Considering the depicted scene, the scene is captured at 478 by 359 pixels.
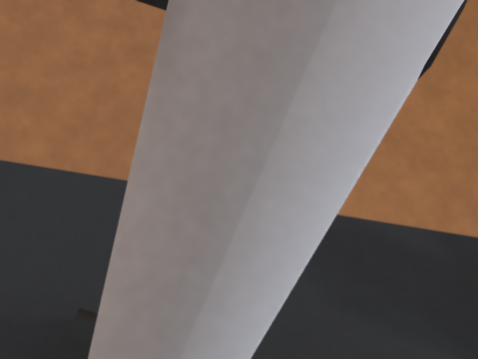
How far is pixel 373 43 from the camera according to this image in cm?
23.4

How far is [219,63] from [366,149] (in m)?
0.058

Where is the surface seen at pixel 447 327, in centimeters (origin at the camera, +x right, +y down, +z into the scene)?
(16.2, 11.5, 74.0)

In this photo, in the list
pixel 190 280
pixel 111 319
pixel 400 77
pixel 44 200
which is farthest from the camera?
pixel 44 200

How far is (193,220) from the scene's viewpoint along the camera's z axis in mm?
314

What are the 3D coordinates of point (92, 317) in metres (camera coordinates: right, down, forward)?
(-0.087, 0.082, 0.569)

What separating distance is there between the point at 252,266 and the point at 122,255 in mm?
68

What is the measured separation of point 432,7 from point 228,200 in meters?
0.097

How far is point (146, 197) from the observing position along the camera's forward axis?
0.329 metres

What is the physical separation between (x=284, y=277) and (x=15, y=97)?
1533 millimetres

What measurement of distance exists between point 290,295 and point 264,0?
1.698ft

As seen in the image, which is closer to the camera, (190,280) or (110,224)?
(190,280)

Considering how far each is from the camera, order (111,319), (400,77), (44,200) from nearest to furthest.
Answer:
1. (400,77)
2. (111,319)
3. (44,200)

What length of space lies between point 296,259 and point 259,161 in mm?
74

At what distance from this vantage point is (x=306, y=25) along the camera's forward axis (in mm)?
229

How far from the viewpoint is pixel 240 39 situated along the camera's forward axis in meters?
0.242

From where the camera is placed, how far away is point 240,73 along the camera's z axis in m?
0.251

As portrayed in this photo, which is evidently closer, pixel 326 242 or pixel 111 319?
pixel 111 319

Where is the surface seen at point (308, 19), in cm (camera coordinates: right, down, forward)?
(1.6, -3.8, 22.7)

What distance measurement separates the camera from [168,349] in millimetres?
398

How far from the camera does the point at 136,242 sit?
0.354 meters

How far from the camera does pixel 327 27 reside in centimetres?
22.7
